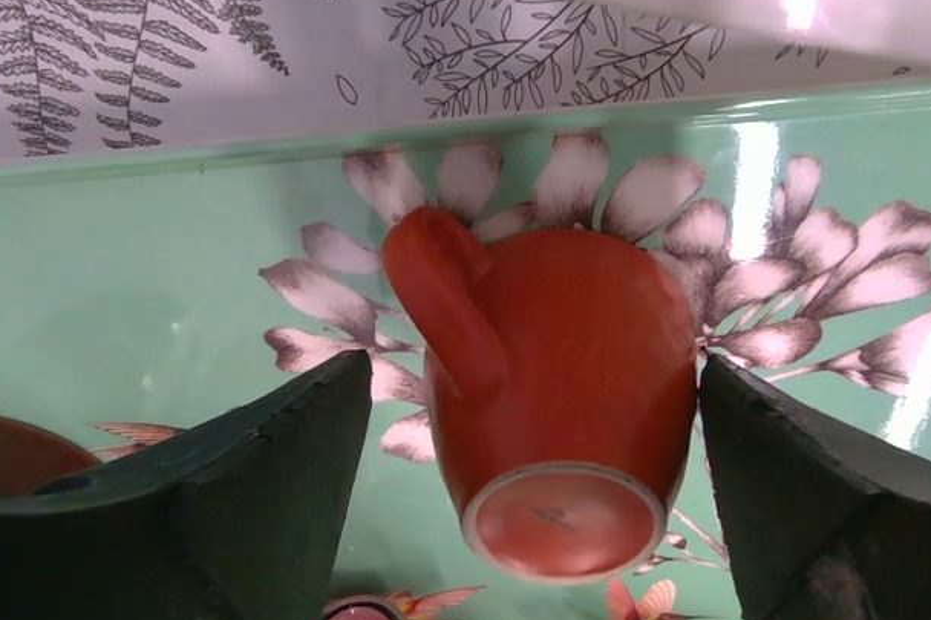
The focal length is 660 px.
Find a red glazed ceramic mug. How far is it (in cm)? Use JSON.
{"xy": [548, 311], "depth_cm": 12.8}
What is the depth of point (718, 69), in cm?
12.9
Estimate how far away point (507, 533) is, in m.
0.123
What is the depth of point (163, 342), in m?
0.169
